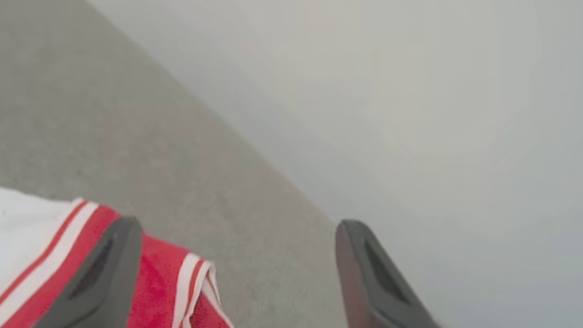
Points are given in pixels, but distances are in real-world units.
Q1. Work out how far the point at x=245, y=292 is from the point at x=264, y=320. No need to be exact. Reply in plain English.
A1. Around 0.02 meters, point to point.

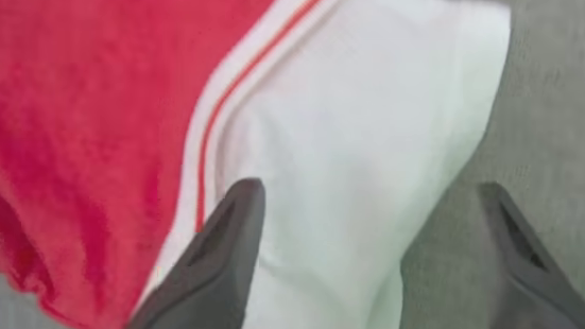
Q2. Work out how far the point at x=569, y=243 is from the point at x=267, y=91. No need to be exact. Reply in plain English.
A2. Around 0.11 meters, point to point.

